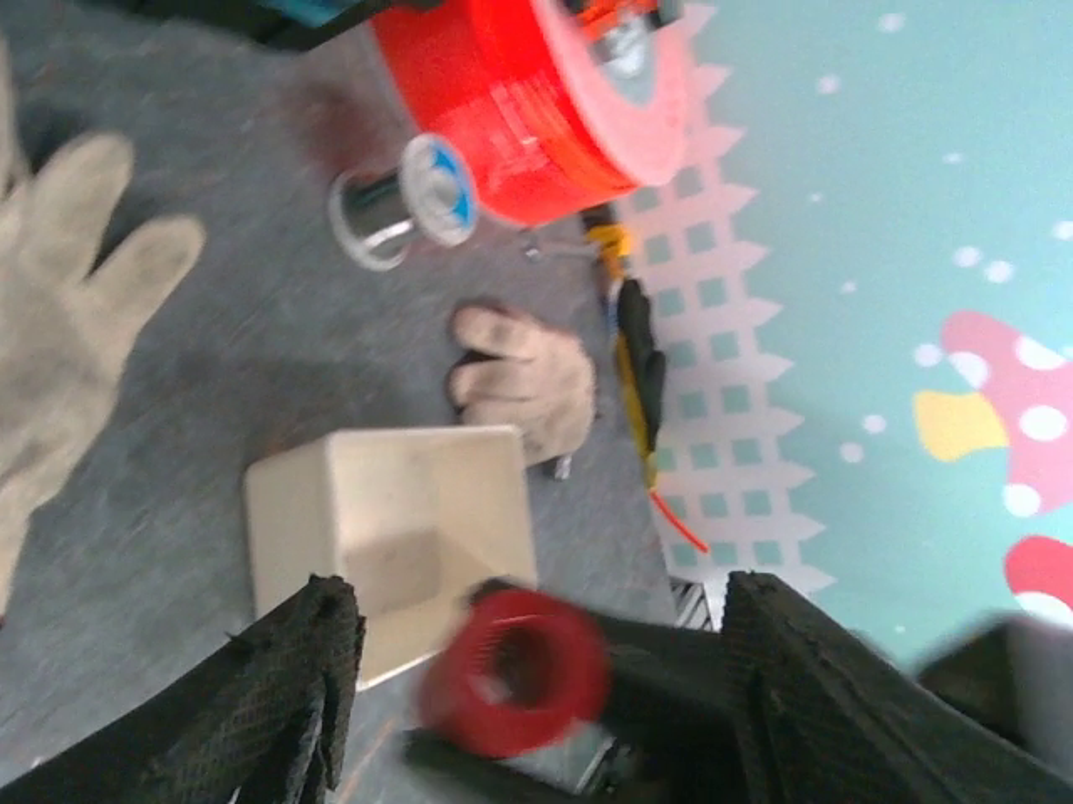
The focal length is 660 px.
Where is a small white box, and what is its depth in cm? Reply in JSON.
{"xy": [414, 515], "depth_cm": 41.6}
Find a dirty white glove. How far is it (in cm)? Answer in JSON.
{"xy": [533, 386], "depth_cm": 50.5}
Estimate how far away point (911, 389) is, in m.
0.66
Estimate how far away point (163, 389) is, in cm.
29.5
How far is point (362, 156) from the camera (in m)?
0.42
